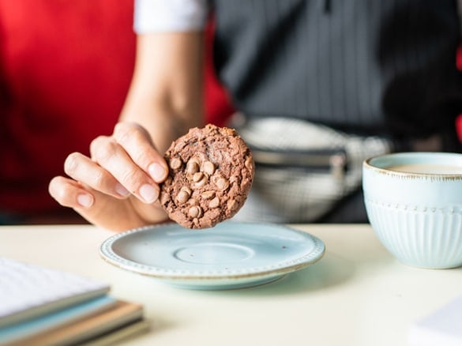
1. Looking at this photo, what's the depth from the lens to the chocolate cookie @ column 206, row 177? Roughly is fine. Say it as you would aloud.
seventy centimetres
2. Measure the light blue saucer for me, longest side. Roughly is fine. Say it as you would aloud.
sixteen centimetres
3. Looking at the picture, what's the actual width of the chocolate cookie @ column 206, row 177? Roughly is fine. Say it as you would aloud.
eight centimetres
